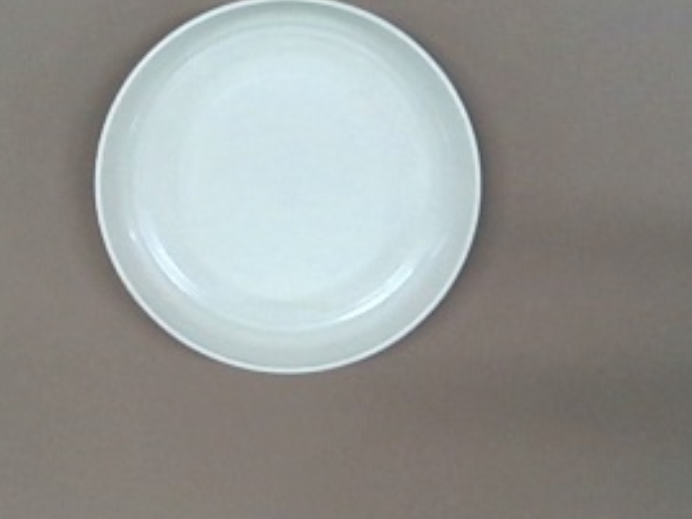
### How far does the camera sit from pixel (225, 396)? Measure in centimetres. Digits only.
57.2

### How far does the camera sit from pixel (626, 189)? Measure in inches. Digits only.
21.6

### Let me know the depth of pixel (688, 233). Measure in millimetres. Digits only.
556

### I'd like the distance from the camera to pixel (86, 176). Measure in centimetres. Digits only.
53.4

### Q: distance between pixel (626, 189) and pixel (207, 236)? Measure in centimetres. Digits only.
22.7

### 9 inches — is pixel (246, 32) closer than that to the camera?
no

